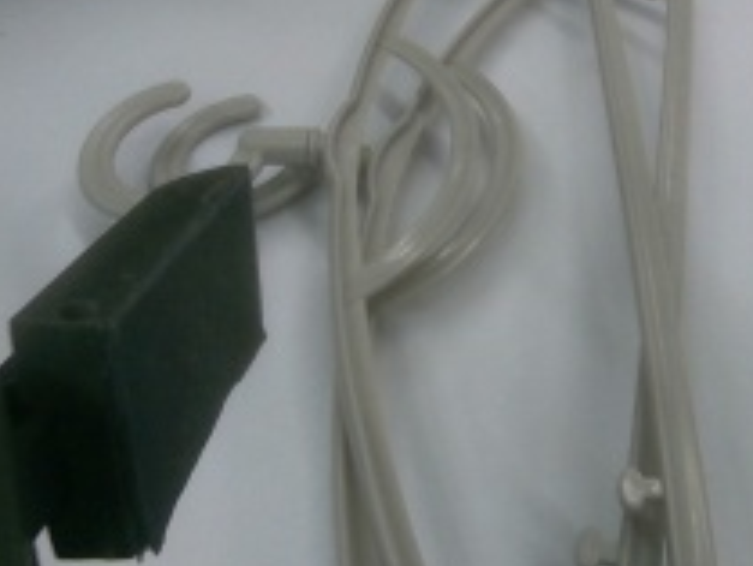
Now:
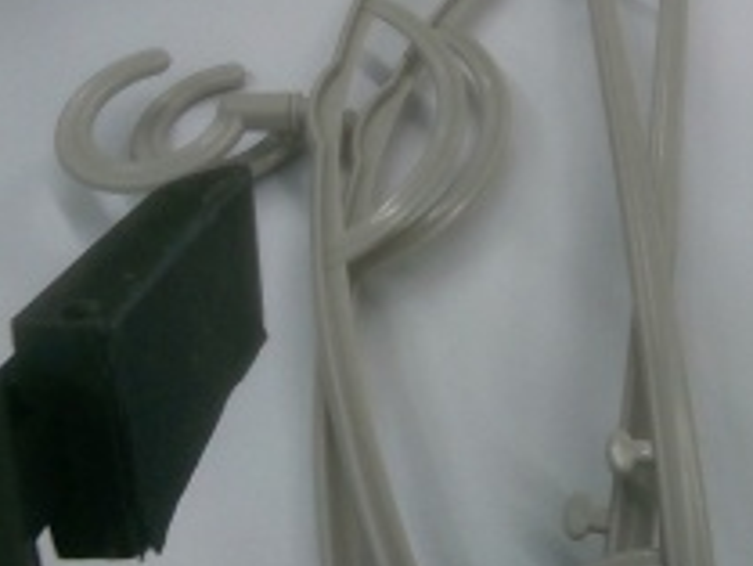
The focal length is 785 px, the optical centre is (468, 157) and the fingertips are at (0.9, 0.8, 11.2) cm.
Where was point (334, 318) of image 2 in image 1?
[354, 352]
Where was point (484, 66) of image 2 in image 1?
[495, 103]
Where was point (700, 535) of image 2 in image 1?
out of view
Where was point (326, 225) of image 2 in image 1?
[344, 260]
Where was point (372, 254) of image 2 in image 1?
[390, 289]
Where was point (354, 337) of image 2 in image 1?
[373, 371]
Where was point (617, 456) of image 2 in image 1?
[628, 492]
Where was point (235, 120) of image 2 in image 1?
[255, 155]
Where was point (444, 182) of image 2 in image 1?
[459, 217]
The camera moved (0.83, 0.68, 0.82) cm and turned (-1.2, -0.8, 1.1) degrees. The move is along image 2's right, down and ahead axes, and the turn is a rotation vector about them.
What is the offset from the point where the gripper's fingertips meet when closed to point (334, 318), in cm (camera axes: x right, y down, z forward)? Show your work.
In image 1: (354, 352)
Lens distortion: small
Corrected for the turn = (354, 352) rotated by (1.2, 0.8, -1.1) degrees = (369, 336)
Shift in x = 369 − 334 = 35 px
Pixels from centre = 369 − 468 = -99 px
Depth = (focal length × move right − pixels from centre × move ahead) / shift = (785 × 0.83 − (-99) × 0.82) / 35 = (651.55 − (-81.18)) / 35 = 732.73 / 35 = 20.9 cm
Right of the camera = (x − centre x) × depth / focal length = (334 − 468) × 20.9 / 785 = -3.6 cm
Down from the camera = (y − centre y) × depth / focal length = (318 − 157) × 20.9 / 785 = 4.3 cm
Offset = (right, down, depth) − fingertips = (-3.6, 4.3, 20.9) − (0.9, 0.8, 11.2) = (-4.5, 3.5, 9.7) cm
If I closed now, would that point be between the fingertips? no
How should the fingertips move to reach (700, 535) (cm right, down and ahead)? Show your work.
In image 1: out of view, so can't triangulate
Depth ≈ 17.5 cm
Right of the camera = (x − centre x) × depth / focal length = (700 − 468) × 17.5 / 785 = 5.2 cm
Down from the camera = (y − centre y) × depth / focal length = (535 − 157) × 17.5 / 785 = 8.4 cm
Offset = (right, down, depth) − fingertips = (5.2, 8.4, 17.5) − (0.9, 0.8, 11.2) = (4.3, 7.6, 6.3) cm
If I closed now, would that point be between the fingertips? no
